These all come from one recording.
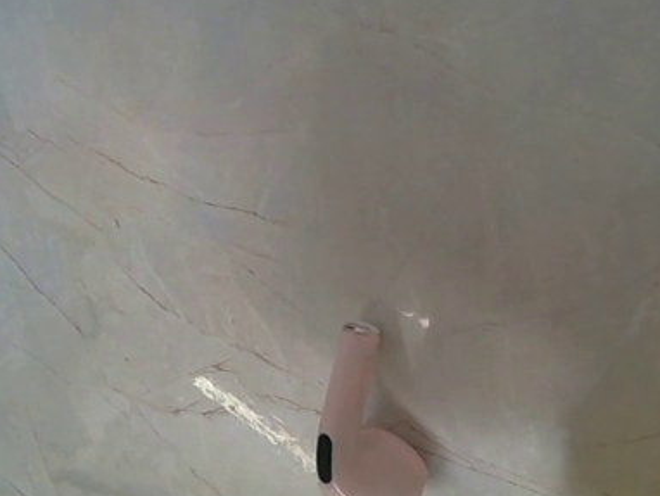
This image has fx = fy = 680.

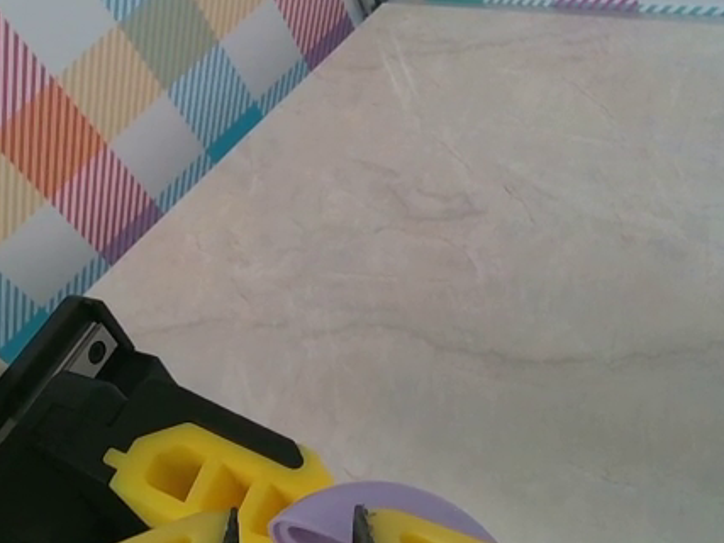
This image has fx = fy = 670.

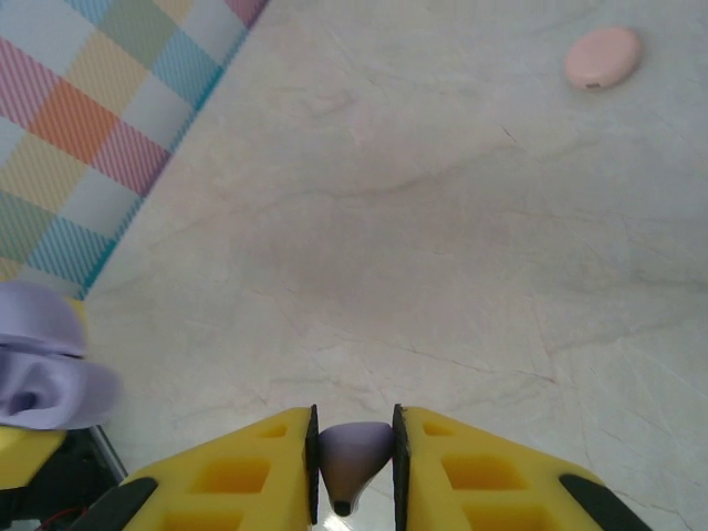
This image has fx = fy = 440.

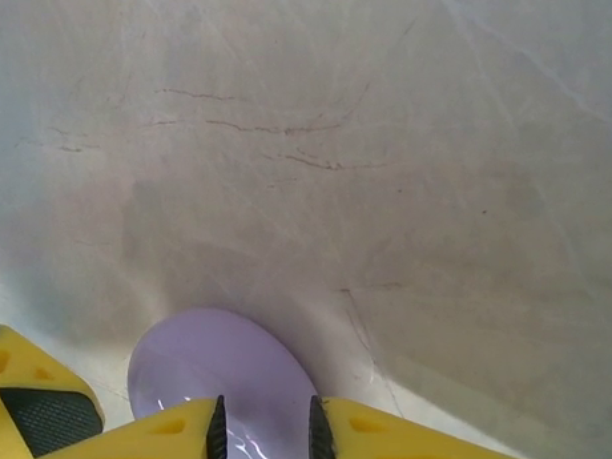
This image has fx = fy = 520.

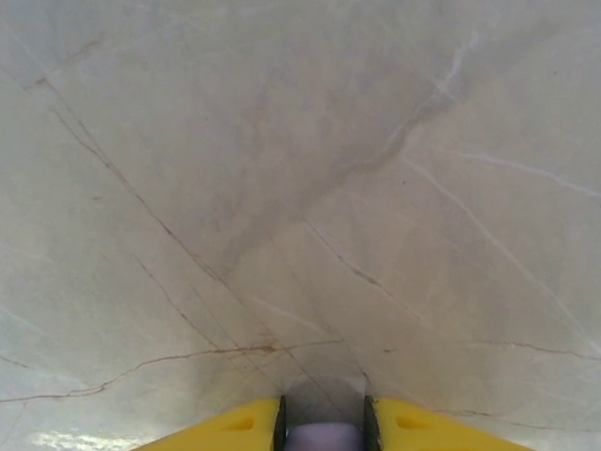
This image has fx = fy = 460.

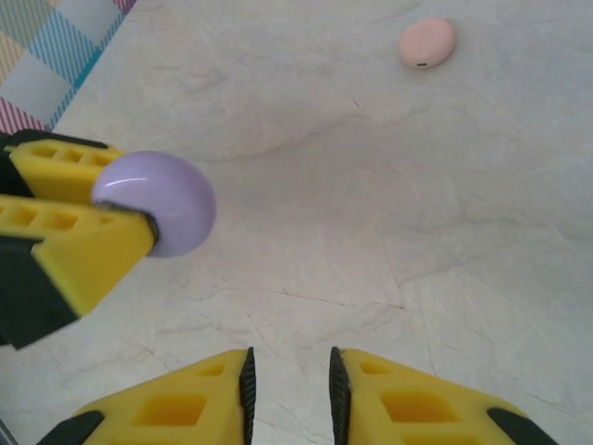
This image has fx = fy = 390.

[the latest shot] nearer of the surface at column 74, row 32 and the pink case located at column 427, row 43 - the pink case located at column 427, row 43
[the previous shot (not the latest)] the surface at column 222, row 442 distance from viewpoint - 7 centimeters
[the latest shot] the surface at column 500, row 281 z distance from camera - 27 centimeters
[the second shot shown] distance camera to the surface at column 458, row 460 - 40 centimeters
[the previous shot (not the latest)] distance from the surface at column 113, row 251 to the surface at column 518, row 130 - 7 centimeters
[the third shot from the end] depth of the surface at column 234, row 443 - 11 centimeters
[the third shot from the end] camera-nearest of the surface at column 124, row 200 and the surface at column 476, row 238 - the surface at column 476, row 238
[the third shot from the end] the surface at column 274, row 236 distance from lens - 10 centimeters
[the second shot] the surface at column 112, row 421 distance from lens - 13 centimeters
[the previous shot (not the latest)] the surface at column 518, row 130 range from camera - 7 centimeters
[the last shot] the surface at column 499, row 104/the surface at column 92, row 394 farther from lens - the surface at column 92, row 394
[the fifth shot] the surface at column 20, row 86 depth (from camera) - 7 centimeters
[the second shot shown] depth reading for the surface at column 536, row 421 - 40 centimeters
